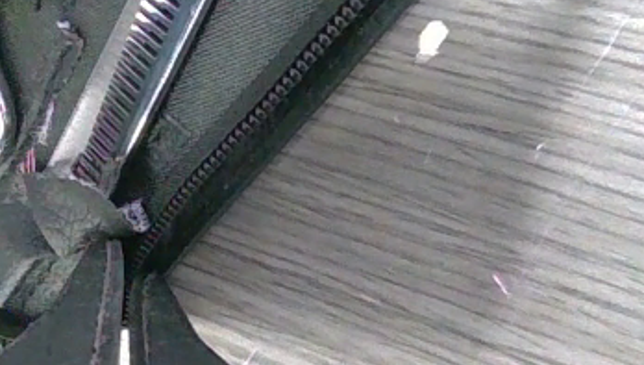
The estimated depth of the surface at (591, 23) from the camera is 114 mm.
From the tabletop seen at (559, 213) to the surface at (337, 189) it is 32 mm.
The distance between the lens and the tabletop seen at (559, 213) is 122 mm.
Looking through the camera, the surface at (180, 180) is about 134 mm away.
